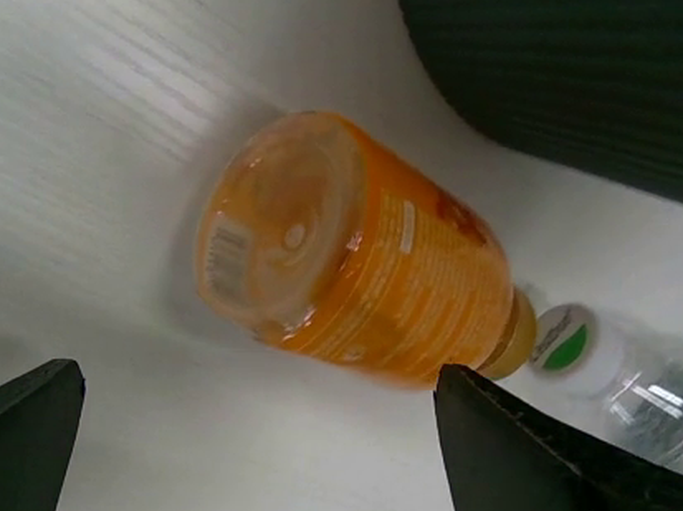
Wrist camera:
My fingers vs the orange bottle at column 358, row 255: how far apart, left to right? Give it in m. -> right by 0.023 m
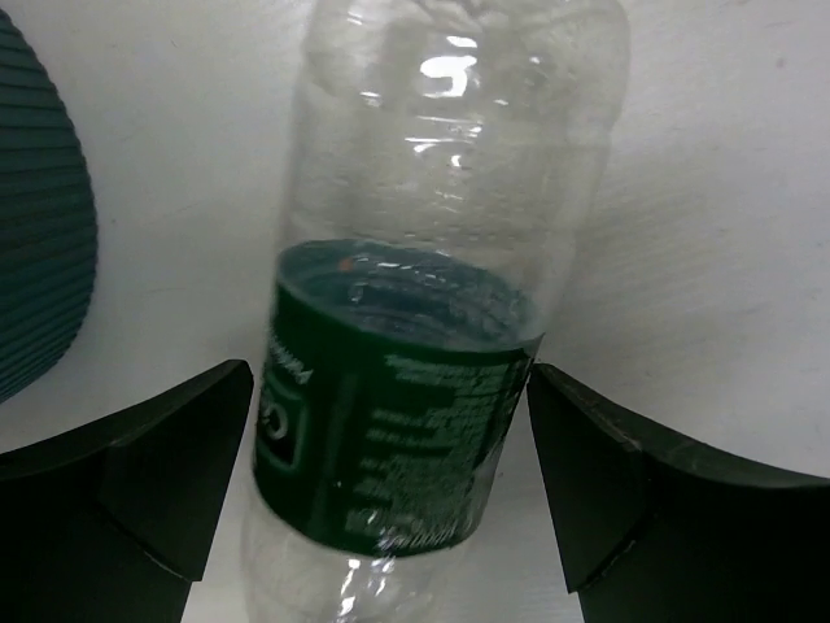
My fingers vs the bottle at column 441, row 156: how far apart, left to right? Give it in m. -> right by 0.015 m
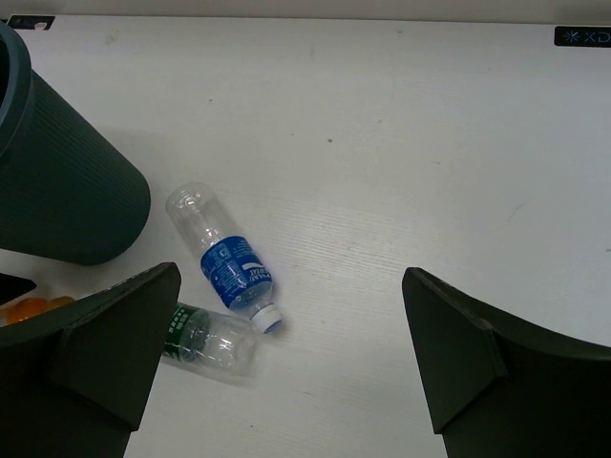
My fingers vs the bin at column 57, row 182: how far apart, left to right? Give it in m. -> left by 0.246 m
